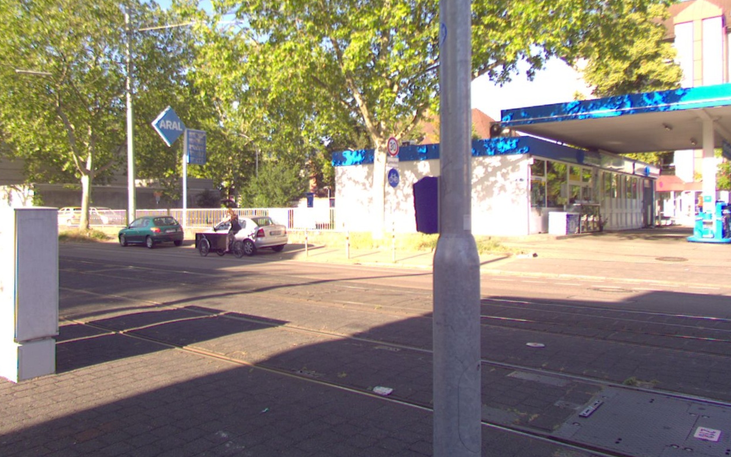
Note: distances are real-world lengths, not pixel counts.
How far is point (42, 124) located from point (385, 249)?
23003 millimetres

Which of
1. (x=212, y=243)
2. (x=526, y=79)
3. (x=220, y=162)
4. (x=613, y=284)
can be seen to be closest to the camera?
(x=613, y=284)

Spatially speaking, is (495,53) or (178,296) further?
(178,296)

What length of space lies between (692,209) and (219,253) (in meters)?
43.5

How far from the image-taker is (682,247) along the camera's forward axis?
20.0 metres

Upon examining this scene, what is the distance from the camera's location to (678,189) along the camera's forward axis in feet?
167

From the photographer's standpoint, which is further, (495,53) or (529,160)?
(529,160)

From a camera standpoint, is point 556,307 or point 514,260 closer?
point 556,307

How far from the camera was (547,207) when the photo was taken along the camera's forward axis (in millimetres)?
25473

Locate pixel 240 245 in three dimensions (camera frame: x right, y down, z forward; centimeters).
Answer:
(-425, 55, 1930)

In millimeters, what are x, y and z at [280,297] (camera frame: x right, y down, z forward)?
(-1362, 1070, 9218)

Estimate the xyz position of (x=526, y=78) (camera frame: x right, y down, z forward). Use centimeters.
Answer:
(565, -519, 2111)

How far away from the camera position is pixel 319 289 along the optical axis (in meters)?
10.3

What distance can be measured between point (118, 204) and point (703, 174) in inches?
1975

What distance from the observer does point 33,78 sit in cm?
2691

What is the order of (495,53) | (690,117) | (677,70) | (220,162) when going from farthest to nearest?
(220,162) → (677,70) → (690,117) → (495,53)

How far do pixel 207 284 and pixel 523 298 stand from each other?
222 inches

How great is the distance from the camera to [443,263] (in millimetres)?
17400

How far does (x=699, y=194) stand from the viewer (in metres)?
52.8

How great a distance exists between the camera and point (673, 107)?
67.3ft

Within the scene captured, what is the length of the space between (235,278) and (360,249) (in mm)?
9890

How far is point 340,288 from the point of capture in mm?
10337

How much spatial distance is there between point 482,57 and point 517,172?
22.5 m
